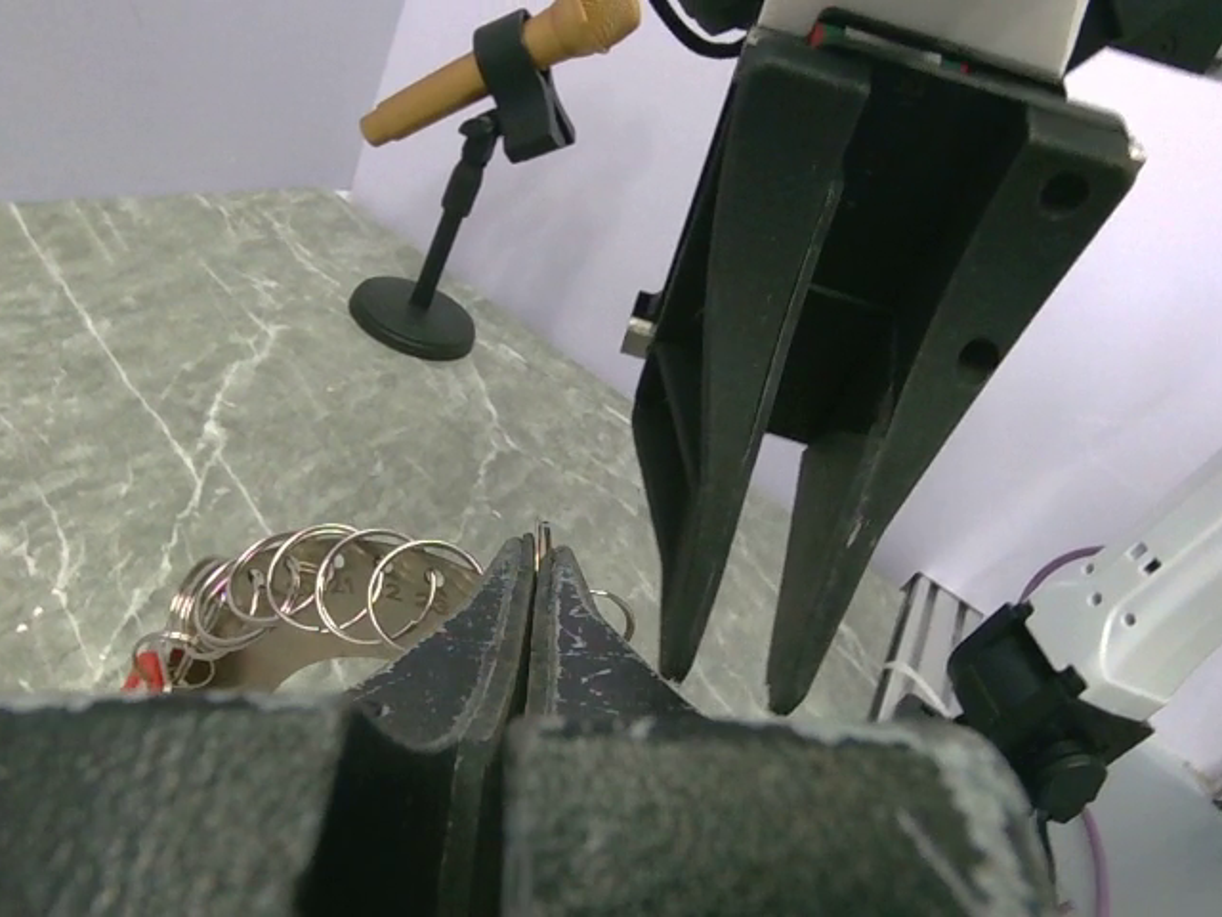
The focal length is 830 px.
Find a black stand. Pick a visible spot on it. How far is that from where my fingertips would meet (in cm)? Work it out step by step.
Where the fingertips would meet: pixel (542, 560), depth ≈ 14.9 cm
Black stand: pixel (401, 310), depth ≈ 70.1 cm
Forward = object depth - fingertip depth = 70.1 - 14.9 = 55.2 cm
Right of the fingertips ≈ -14.2 cm
Down from the fingertips ≈ -14.8 cm
Straight-line distance = sqrt(forward^2 + right^2 + down^2) = sqrt(55.2^2 + (-14.2)^2 + (-14.8)^2) = 58.9 cm
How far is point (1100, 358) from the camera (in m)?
0.636
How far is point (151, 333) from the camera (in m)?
0.555
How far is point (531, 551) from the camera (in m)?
0.142
